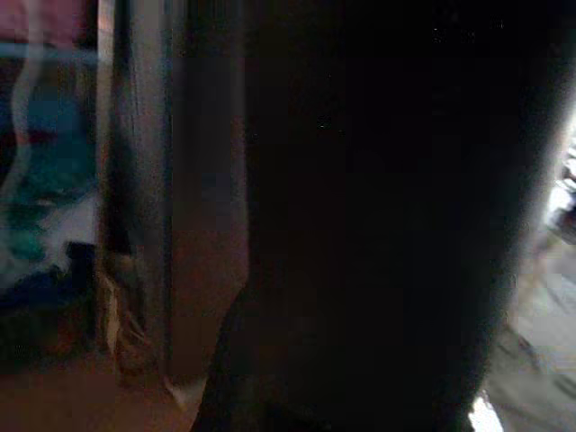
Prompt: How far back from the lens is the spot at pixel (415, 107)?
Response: Estimated at 6.2 cm.

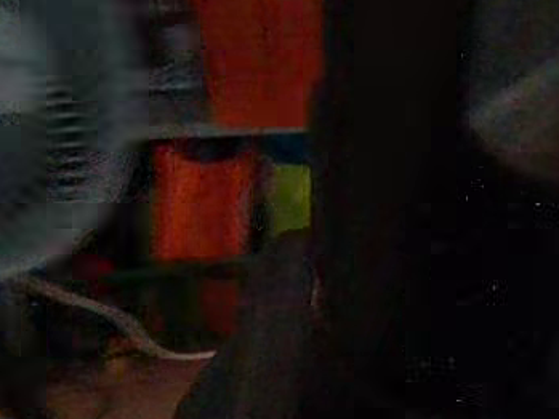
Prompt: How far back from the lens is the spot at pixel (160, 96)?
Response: Estimated at 89.0 cm.

